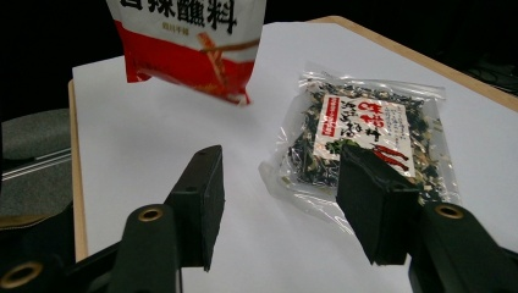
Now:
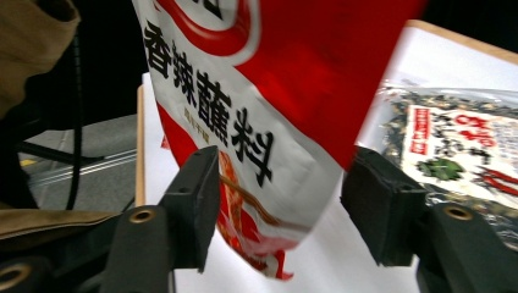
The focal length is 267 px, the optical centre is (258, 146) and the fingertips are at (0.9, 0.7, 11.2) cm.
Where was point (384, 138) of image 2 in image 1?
[302, 124]
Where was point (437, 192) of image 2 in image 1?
[339, 166]
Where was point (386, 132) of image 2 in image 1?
[304, 118]
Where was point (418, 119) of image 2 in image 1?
[330, 106]
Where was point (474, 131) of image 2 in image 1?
[371, 115]
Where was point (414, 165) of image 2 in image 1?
[324, 145]
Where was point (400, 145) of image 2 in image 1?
[314, 129]
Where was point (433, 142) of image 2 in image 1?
[339, 125]
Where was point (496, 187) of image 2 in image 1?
[382, 158]
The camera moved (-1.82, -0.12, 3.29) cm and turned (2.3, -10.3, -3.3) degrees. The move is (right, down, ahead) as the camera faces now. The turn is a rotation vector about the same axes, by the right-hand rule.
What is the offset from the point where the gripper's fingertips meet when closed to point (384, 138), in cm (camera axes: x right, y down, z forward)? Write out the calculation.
Same point in image 1: (302, 124)
Lens distortion: small
Corrected for the turn = (302, 124) rotated by (-2.3, 10.3, 3.3) degrees = (354, 138)
Shift in x = 354 - 384 = -30 px
Pixels from centre = 354 - 258 = 96 px
Depth = (focal length · move right - pixels from centre · move ahead) / shift = (267 · (-1.82) - 96 · 3.29) / (-30) = (-485.94 - 315.84) / (-30) = -801.78 / (-30) = 26.7 cm
Right of the camera = (x - centre x) · depth / focal length = (384 - 258) · 26.7 / 267 = 12.6 cm
Down from the camera = (y - centre y) · depth / focal length = (138 - 146) · 26.7 / 267 = -0.8 cm
Offset = (right, down, depth) - fingertips = (12.6, -0.8, 26.7) - (0.9, 0.7, 11.2) = (11.7, -1.5, 15.5) cm
Is that point where the fingertips would close? no
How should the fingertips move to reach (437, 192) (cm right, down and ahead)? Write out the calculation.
Same point in image 1: (339, 166)
Lens distortion: small
Corrected for the turn = (339, 166) rotated by (-2.3, 10.3, 3.3) degrees = (394, 185)
Shift in x = 394 - 437 = -43 px
Pixels from centre = 394 - 258 = 136 px
Depth = (focal length · move right - pixels from centre · move ahead) / shift = (267 · (-1.82) - 136 · 3.29) / (-43) = (-485.94 - 447.44) / (-43) = -933.38 / (-43) = 21.7 cm
Right of the camera ≈ 14.8 cm
Down from the camera ≈ 3.8 cm
Offset = (right, down, depth) - fingertips = (14.8, 3.8, 21.7) - (0.9, 0.7, 11.2) = (13.9, 3.1, 10.5) cm
Is that point where the fingertips would close? no
